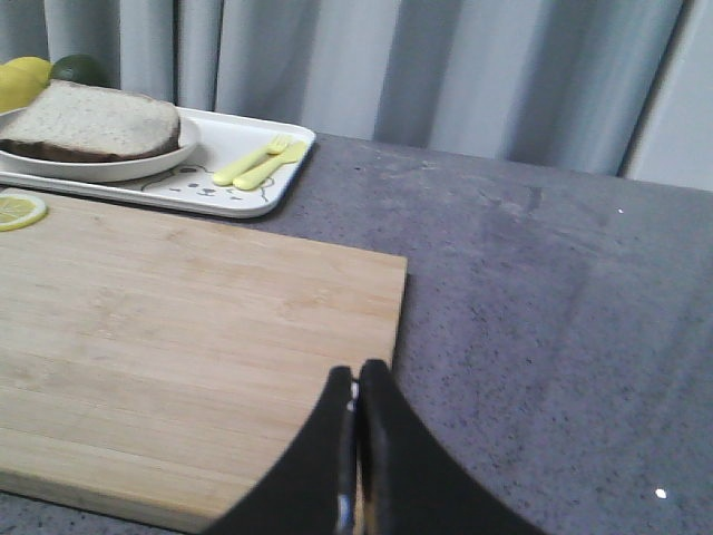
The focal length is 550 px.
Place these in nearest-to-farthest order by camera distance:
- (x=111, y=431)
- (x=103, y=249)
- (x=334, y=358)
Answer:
(x=111, y=431) < (x=334, y=358) < (x=103, y=249)

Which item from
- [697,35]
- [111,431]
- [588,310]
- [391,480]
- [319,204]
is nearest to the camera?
[391,480]

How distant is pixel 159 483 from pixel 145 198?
0.301 m

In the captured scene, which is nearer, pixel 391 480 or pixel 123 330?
pixel 391 480

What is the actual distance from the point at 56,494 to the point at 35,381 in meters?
0.065

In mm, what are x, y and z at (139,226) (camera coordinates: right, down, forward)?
(-160, -21, 413)

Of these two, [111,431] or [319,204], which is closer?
[111,431]

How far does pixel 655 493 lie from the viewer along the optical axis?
10.60 inches

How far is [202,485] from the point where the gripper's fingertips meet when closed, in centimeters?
14.2

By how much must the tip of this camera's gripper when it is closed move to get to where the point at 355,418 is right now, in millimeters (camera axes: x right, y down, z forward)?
(-3, -5, -27)

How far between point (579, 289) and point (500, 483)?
0.224 metres

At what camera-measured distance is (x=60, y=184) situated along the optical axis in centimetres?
47.2

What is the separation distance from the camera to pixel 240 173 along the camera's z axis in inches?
21.58

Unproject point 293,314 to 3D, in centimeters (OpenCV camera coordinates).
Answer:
(-3.7, 3.7, 33.7)

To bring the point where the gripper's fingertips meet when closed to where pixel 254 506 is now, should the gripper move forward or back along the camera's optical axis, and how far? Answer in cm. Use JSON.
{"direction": "back", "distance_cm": 5.0}

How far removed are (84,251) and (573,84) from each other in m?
0.613

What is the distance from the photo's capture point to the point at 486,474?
0.876 ft

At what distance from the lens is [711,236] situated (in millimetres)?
570

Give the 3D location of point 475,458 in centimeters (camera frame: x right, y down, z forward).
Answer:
(6.1, 10.1, 27.4)

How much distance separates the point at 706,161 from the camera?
2.228ft

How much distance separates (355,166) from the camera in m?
0.634

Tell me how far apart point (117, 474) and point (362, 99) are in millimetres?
597

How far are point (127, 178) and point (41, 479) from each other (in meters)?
0.325

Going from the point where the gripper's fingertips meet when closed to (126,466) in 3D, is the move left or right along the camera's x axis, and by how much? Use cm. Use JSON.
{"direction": "left", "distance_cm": 9.8}

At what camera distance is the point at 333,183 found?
0.580 metres

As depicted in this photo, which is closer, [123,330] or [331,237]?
[123,330]

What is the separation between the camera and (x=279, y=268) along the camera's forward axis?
0.383m
